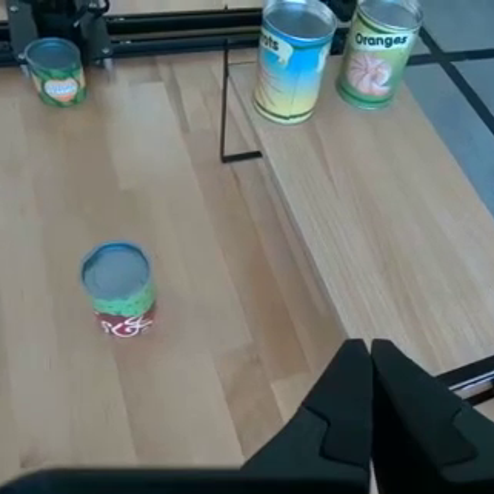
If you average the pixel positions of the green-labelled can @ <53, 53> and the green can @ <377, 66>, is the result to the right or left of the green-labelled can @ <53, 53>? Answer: Right.
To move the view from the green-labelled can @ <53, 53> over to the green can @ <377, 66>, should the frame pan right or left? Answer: Right.
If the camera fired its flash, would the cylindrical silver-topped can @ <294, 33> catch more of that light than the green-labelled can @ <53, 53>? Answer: Yes.
